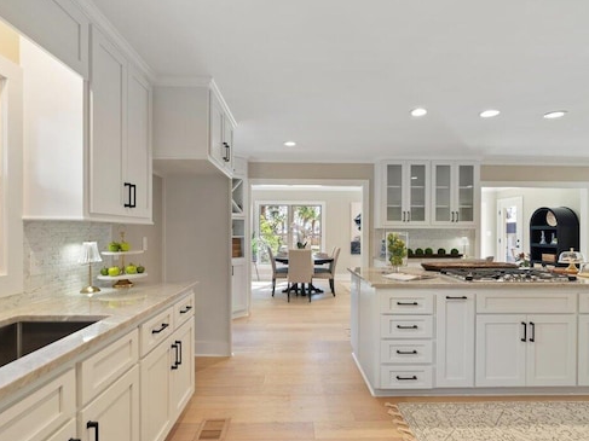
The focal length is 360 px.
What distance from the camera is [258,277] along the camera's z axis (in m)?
9.13

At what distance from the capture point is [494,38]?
2079 mm

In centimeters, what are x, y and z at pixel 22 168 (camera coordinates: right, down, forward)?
(-139, -26, 189)

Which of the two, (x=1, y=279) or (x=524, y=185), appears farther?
(x=524, y=185)

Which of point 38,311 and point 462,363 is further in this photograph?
point 462,363

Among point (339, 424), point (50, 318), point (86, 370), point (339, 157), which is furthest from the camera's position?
point (339, 157)

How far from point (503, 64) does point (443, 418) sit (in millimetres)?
2411

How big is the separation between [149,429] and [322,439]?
1.02m

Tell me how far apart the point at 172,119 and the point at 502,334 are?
294 cm

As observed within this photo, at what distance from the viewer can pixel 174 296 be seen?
7.22 ft

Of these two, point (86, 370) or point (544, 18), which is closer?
point (86, 370)

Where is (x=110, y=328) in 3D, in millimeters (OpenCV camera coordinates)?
(-743, 438, 1458)

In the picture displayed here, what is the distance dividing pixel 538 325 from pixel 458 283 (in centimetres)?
67

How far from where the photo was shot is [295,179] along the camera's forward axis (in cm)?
550

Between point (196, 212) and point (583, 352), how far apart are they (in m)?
3.52

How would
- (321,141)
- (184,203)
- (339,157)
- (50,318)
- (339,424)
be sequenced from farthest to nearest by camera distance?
(339,157)
(321,141)
(184,203)
(339,424)
(50,318)

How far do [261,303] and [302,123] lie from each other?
350 cm

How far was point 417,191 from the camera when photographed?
533 centimetres

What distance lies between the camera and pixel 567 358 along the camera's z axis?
267 cm

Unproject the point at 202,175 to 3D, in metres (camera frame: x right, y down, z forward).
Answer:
(-0.90, -0.43, 3.59)

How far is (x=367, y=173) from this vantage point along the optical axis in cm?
550

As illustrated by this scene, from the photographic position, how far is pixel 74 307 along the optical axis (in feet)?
5.89

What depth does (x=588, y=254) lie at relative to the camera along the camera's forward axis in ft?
18.4
